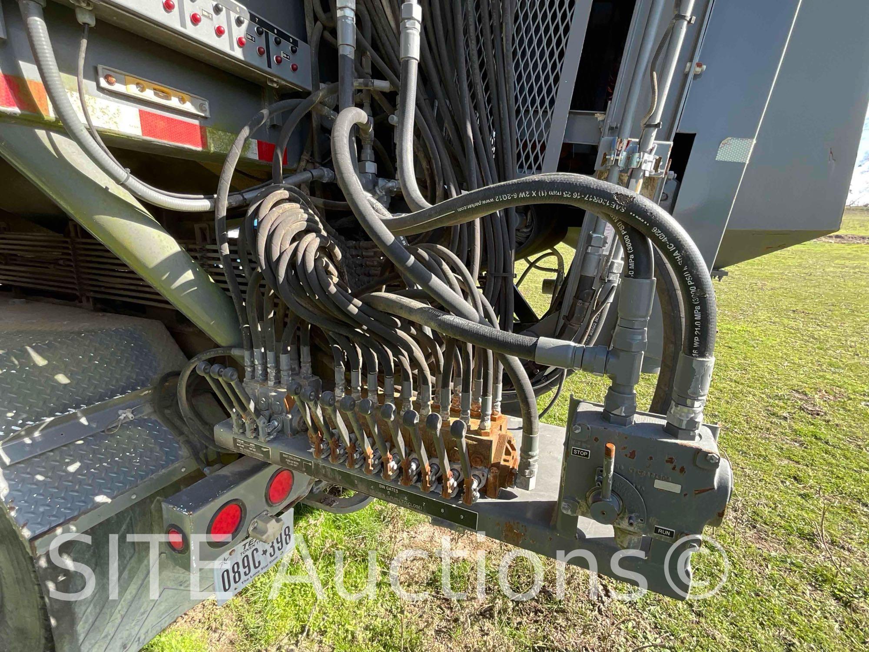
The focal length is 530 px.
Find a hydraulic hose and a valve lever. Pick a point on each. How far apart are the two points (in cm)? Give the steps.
Hydraulic hose: pixel (423, 274), depth ~ 81.5 cm
Valve lever: pixel (464, 460), depth ~ 91.0 cm
Gap in the image plane ~ 31.6 cm
Depth gap = 91.0 - 81.5 = 9.5 cm
Total distance = sqrt(gap in the image plane**2 + depth gap**2) = sqrt(31.6**2 + 9.5**2) = 33.0 cm
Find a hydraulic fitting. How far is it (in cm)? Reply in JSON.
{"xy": [689, 395], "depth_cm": 73.2}
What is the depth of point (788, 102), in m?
1.013
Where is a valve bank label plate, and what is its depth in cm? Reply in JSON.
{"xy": [384, 490], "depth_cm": 102.3}
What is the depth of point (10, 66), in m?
0.808
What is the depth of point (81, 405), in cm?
110.5
